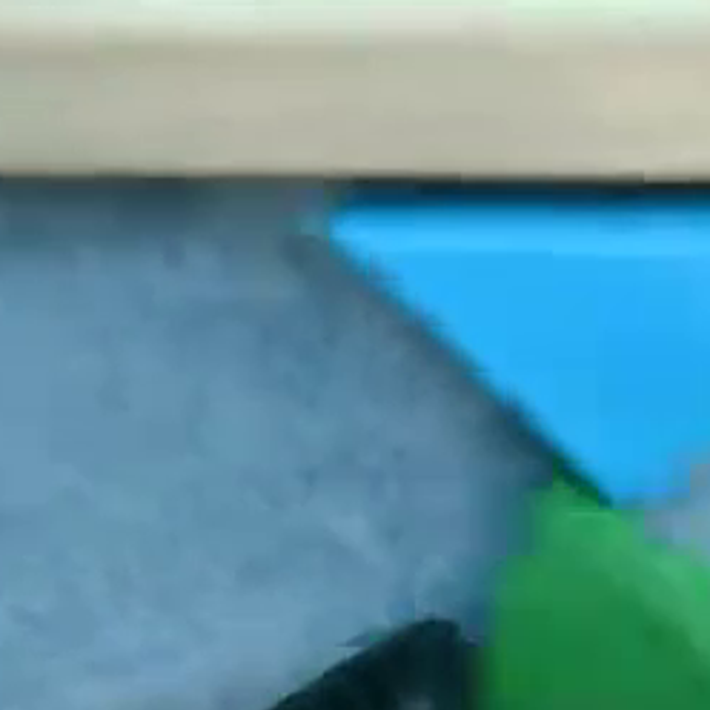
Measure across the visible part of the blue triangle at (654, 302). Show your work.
Physical size: about 2.4 cm
Edge pixels: (653, 494), (655, 190)
Size in the image = sqrt((655 - 653)^2 + (494 - 190)^2) = 304 px
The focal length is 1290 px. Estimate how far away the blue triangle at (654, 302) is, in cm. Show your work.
Distance from the camera = focal length * physical size / size in the image = 1290 * 2.4 / 304 = 10.2 cm
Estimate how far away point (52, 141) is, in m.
0.08
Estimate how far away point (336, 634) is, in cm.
11.4
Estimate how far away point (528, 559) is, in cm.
11.0
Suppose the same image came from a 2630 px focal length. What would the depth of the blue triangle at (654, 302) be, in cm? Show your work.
Distance from the camera = focal length * physical size / size in the image = 2630 * 2.4 / 304 = 20.8 cm
